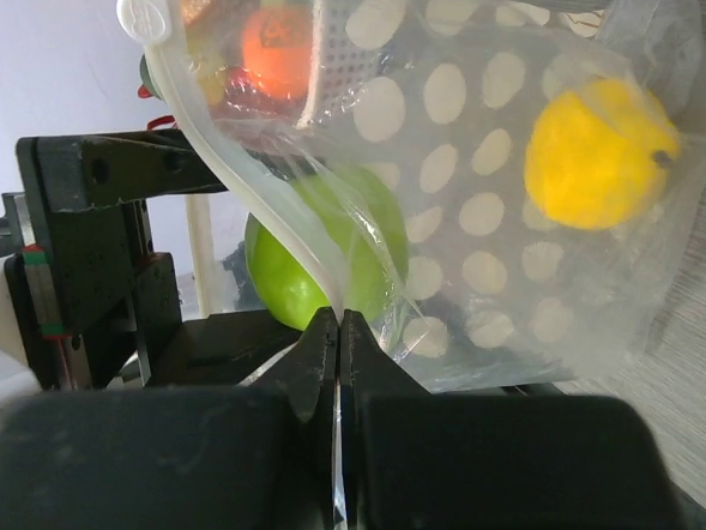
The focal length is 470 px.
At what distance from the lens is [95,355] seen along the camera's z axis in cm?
17.6

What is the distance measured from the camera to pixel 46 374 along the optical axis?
147 millimetres

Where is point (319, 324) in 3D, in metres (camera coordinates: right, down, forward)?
(-0.009, 0.015, 0.123)

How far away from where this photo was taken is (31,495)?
0.100ft

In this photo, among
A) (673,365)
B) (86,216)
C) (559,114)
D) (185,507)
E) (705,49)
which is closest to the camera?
(185,507)

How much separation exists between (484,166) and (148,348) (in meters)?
0.159

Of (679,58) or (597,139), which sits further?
(679,58)

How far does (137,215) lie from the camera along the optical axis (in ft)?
0.686

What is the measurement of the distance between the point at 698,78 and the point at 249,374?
0.845 ft

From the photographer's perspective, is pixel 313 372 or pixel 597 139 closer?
pixel 313 372

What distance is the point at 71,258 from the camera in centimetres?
14.5

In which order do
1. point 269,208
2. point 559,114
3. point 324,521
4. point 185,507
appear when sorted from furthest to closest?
point 559,114, point 269,208, point 324,521, point 185,507

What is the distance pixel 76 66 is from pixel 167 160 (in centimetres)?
60.7

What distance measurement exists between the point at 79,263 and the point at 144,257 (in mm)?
69

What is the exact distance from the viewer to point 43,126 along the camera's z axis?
0.643m

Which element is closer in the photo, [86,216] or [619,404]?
[619,404]

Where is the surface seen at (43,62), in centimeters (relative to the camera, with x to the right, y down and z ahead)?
(-40.8, -26.7, 60.8)

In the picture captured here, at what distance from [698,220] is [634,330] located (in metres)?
0.072

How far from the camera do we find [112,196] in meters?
0.142

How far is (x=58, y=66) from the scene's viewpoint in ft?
2.031

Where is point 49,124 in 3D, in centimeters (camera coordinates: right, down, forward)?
(-42.4, -19.7, 64.6)

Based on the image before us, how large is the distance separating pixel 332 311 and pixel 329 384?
50 mm

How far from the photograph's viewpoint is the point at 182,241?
33.15 inches
